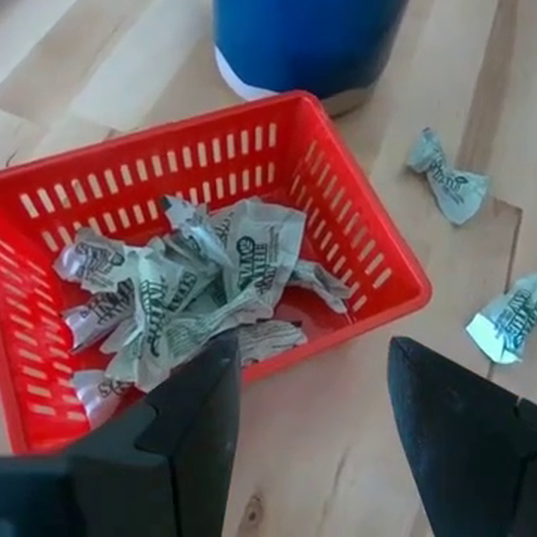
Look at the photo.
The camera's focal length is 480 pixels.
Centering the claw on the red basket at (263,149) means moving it 2 cm to the left and 3 cm up.
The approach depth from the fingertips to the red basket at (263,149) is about 14 cm.
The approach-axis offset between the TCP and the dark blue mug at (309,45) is 16 cm.
